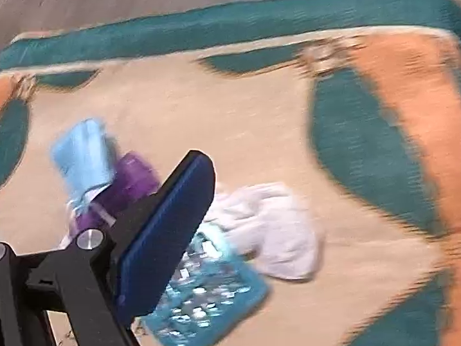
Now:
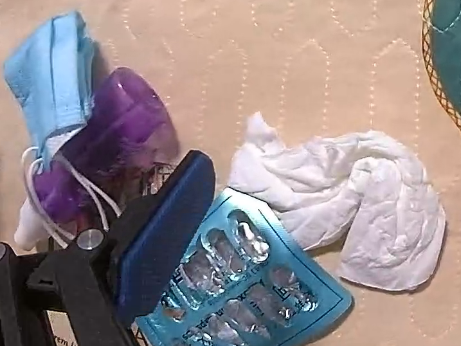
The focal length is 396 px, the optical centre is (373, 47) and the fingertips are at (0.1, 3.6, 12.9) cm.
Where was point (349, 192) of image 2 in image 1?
[261, 217]
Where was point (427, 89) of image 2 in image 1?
[309, 157]
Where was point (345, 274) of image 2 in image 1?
[261, 269]
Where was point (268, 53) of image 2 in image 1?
[216, 140]
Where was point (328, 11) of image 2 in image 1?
[250, 115]
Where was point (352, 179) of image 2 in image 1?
[262, 209]
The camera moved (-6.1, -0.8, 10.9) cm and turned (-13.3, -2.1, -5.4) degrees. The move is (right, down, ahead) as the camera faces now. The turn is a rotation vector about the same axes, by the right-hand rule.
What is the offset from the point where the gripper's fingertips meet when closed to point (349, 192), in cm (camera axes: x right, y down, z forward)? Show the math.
In image 1: (261, 217)
Lens distortion: too large to triangulate
Depth ≈ 13.6 cm
Right of the camera ≈ -0.9 cm
Down from the camera ≈ 5.2 cm
From the fingertips = (right, down, depth) − fingertips = (-0.9, 5.2, 13.6) − (0.1, 3.6, 12.9) = (-1.0, 1.6, 0.7) cm
Between the fingers? maybe
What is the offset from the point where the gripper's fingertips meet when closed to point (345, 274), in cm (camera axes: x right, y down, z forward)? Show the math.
In image 1: (261, 269)
Lens distortion: too large to triangulate
Depth ≈ 13.4 cm
Right of the camera ≈ -1.1 cm
Down from the camera ≈ 8.7 cm
From the fingertips = (right, down, depth) − fingertips = (-1.1, 8.7, 13.4) − (0.1, 3.6, 12.9) = (-1.2, 5.1, 0.5) cm
Between the fingers? no
